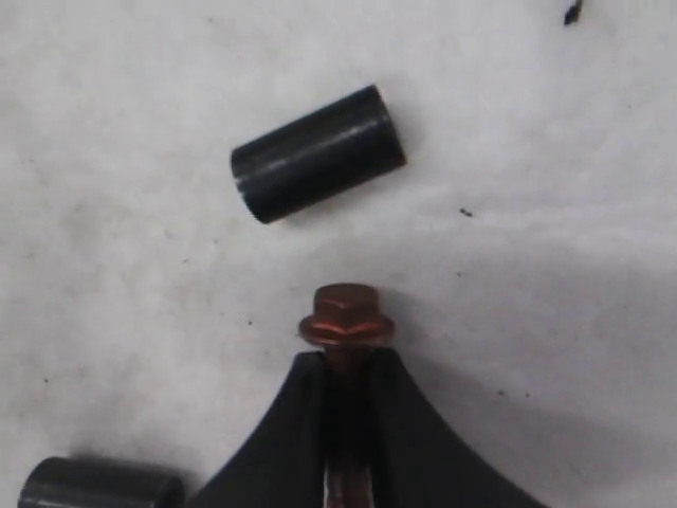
Question: Suppose the wrist-camera picture is spun 180 degrees. Of the black sleeve near <317, 152> or the copper bolt near <346, 318>, which ends up closer to the image's top?
[A] the copper bolt
[B] the black sleeve
Answer: A

Question: Printing this photo line by line beginning at the top, would the black sleeve near <317, 152> start printing later than the copper bolt near <346, 318>?
[A] yes
[B] no
Answer: B

